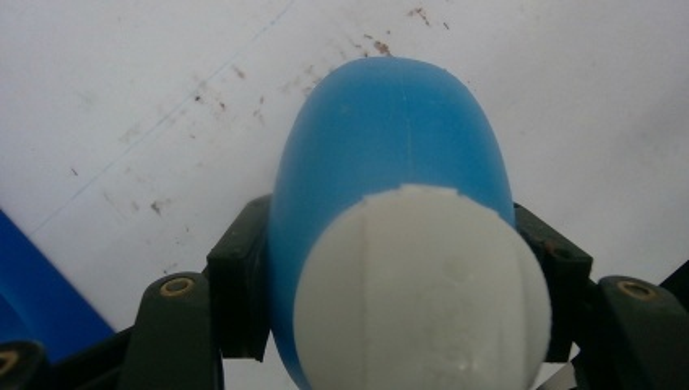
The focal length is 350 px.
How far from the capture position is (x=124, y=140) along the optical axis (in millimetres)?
228

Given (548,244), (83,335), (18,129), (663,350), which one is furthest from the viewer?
(18,129)

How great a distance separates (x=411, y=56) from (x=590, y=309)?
0.20 m

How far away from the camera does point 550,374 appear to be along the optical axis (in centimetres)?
23.5

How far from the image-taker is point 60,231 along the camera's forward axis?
0.23 m

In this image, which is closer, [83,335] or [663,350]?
[663,350]

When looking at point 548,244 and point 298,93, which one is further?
point 298,93

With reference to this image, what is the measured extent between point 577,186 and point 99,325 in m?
0.32

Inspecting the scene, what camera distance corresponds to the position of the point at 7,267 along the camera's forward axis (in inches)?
7.90

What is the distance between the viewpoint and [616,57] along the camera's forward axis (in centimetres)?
23.1

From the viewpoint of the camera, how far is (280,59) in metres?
0.23

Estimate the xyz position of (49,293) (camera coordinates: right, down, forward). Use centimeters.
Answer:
(-17.7, 5.9, 21.0)

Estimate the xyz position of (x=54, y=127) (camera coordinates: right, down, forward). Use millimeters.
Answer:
(-189, -44, 228)

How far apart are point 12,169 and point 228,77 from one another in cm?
15.3

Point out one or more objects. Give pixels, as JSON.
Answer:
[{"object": "white cap", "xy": [423, 293]}]

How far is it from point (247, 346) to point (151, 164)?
19.4cm

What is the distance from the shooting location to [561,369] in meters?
0.23

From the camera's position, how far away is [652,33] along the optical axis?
0.756 ft
